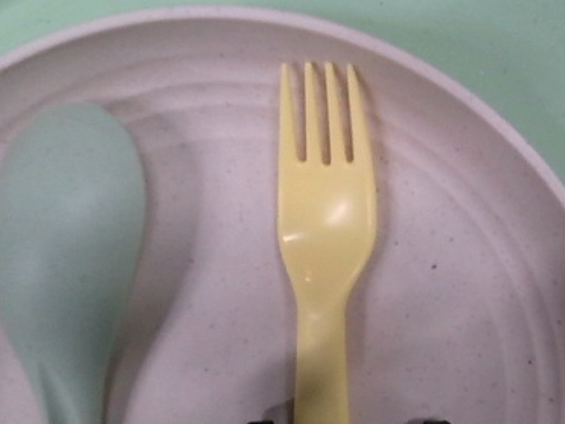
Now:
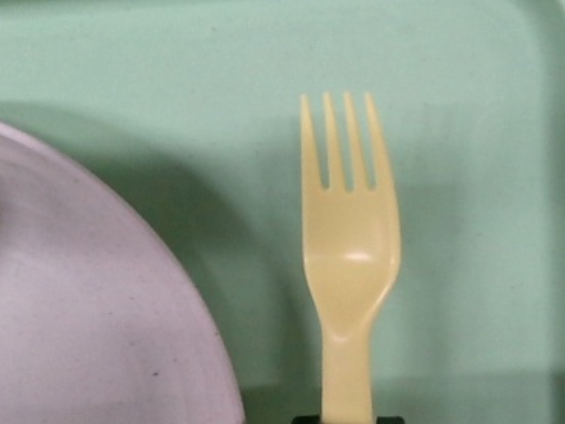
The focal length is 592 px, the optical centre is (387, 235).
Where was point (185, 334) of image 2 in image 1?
[454, 201]
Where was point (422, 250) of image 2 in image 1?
out of view
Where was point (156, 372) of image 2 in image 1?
[434, 263]
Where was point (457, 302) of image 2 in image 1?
out of view
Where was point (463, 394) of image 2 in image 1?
out of view
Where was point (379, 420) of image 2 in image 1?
on the gripper
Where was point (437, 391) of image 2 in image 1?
out of view
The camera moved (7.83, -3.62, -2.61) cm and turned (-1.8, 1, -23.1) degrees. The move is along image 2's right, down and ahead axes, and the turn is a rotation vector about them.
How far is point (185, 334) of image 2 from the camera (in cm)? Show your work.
Match in image 1: (454, 201)
Lens distortion: small
With the camera's turn undone = (454, 201) rotated by (1.8, -1, 23.1) degrees = (456, 210)
Disparity in x = 456 - 185 = 271 px
Pixels from centre = 456 - 387 = 69 px
Depth = (focal length * move right - pixels from centre * move ahead) / disparity = (592 * 7.83 - 69 * (-2.61)) / 271 = (4635.36 - (-180.09)) / 271 = 4815.45 / 271 = 17.8 cm
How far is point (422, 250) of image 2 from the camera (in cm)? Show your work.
Match in image 1: out of view, so can't triangulate
Estimated depth ≈ 17.5 cm
